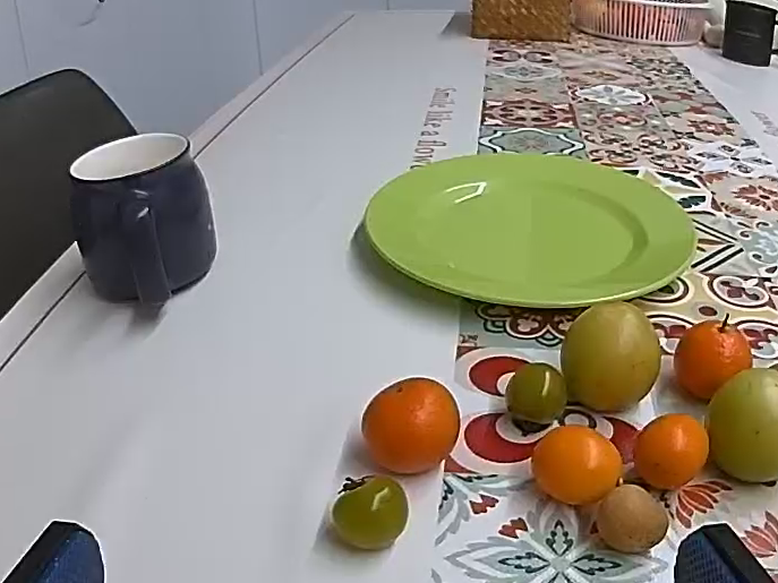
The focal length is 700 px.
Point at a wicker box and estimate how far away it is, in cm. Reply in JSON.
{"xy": [519, 3], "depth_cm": 99.0}
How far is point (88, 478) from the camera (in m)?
0.302
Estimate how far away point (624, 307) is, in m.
0.315
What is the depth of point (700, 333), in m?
0.319
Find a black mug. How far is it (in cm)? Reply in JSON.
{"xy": [142, 219], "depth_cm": 36.9}
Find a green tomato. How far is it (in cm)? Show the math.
Position in the image: (368, 514)
Opposite edges: (330, 519), (408, 508)
Size in pixels = √((408 - 330)² + (519 - 508)²) = 79 px
Physical size ≈ 3.0 cm
Depth = focal length × physical size / size in pixels = 700 × 3.0 / 79 = 26.6 cm
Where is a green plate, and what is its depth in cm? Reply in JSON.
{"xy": [494, 229], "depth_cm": 46.9}
